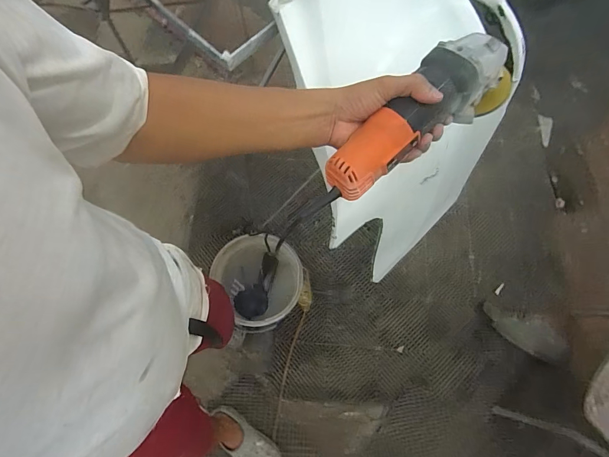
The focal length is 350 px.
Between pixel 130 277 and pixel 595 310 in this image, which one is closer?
pixel 130 277

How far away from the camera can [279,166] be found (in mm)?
1619

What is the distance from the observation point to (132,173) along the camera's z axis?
1.560m

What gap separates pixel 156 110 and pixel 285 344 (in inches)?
45.68

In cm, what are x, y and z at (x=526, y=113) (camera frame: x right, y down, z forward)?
(106.3, -55.0, 166.8)

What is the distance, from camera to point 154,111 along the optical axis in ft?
1.226

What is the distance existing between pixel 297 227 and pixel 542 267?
42.69 inches

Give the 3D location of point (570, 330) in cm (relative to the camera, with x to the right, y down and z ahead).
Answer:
(107.3, 41.0, 140.2)

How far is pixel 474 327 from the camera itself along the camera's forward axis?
140.0 centimetres

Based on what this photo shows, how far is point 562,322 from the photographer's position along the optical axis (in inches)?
55.75

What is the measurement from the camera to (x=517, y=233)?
157.5 cm

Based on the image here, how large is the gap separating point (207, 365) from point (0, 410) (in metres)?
1.204

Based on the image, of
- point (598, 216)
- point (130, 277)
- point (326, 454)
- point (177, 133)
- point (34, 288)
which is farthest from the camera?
point (598, 216)

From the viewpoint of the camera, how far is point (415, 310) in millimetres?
1425

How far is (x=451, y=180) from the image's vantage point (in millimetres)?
806

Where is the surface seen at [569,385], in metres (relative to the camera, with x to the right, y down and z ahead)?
(0.945, 0.561, 1.240)

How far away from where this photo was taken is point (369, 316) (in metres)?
1.411

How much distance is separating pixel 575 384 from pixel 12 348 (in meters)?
1.602

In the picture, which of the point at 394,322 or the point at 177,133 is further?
the point at 394,322

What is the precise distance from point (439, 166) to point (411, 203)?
9.5 cm

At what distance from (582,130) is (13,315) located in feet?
7.388

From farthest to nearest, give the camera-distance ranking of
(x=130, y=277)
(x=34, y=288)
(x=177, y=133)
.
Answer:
(x=177, y=133) → (x=130, y=277) → (x=34, y=288)

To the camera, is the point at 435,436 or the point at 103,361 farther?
the point at 435,436
